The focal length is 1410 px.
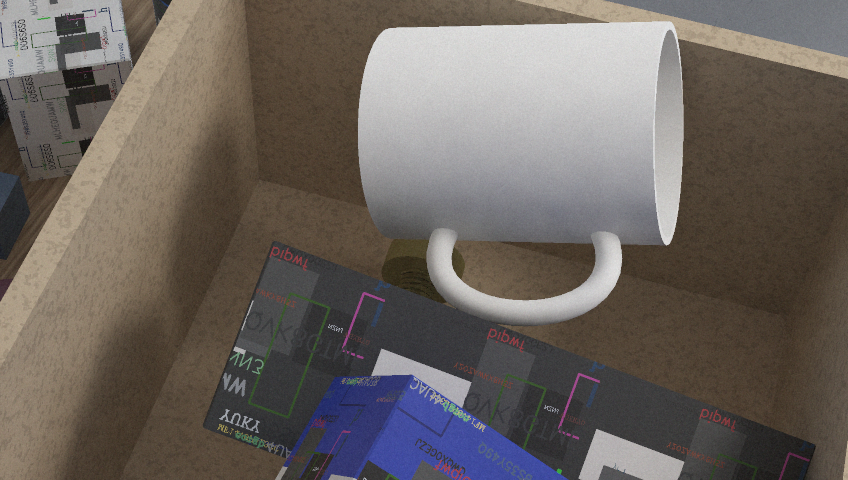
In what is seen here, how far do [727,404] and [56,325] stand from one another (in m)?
0.321

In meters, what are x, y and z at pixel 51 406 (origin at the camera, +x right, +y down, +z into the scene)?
(-0.139, 0.062, 0.527)

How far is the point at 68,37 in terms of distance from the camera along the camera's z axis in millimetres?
684

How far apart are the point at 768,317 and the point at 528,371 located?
0.229 m

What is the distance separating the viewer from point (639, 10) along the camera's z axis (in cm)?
58.3

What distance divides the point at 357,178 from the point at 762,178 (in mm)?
202

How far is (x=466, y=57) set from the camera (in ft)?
1.765

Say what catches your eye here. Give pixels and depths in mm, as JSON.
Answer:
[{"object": "box", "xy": [479, 372], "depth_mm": 510}]

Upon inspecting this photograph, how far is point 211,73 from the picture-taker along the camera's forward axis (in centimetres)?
61.2

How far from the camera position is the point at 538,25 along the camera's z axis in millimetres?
553

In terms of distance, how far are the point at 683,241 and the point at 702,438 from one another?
0.176 meters

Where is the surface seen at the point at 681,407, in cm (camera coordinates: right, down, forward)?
(9.4, 6.1, 51.6)

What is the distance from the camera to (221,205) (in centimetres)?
67.9

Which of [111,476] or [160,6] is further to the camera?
[160,6]

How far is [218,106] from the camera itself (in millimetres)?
634

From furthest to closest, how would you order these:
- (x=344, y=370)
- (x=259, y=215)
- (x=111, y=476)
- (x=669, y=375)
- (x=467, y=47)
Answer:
(x=259, y=215) > (x=669, y=375) > (x=111, y=476) > (x=467, y=47) > (x=344, y=370)

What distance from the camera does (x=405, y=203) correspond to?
547mm

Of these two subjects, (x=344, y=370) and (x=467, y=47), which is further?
(x=467, y=47)
